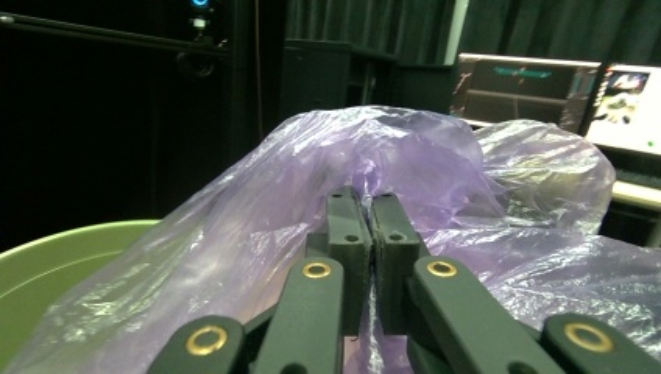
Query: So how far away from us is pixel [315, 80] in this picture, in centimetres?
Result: 160 centimetres.
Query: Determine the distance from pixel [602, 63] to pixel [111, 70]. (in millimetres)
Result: 2009 millimetres.
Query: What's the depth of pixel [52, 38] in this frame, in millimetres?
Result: 1023 millimetres.
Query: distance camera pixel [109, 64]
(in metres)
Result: 1.21 metres.
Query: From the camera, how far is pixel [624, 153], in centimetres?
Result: 150 centimetres.
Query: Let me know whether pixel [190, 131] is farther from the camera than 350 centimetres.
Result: No.
